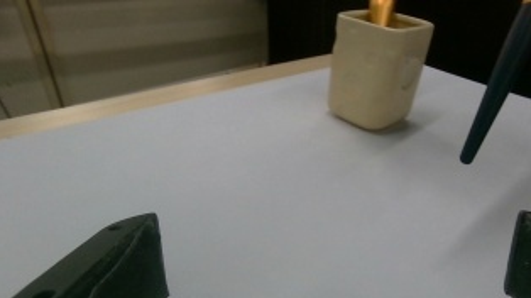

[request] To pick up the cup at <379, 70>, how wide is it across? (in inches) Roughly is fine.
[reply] 4 inches
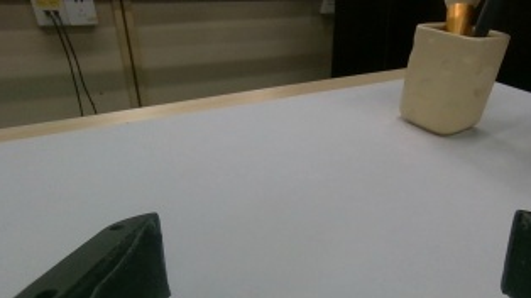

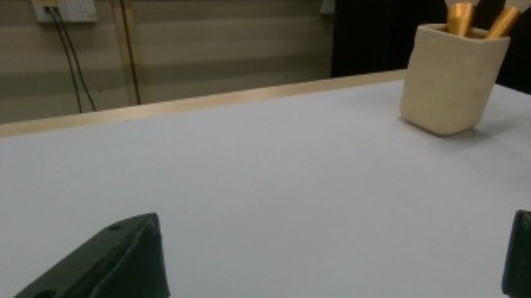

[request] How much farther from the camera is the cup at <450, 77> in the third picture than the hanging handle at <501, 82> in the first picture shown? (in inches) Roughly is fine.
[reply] 7 inches
